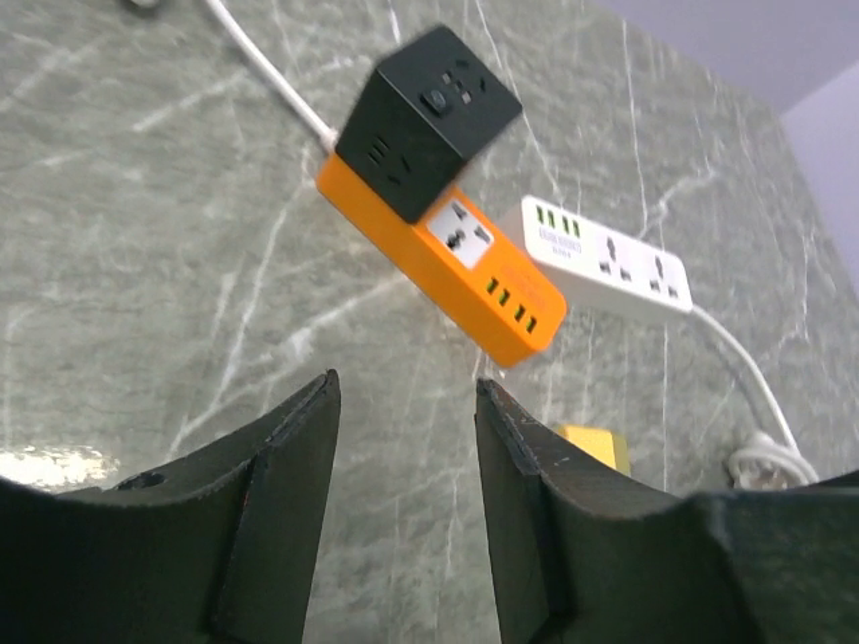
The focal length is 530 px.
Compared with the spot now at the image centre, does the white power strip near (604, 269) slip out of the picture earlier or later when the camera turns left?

Earlier.

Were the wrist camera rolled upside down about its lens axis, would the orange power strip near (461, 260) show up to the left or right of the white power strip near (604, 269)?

Right.

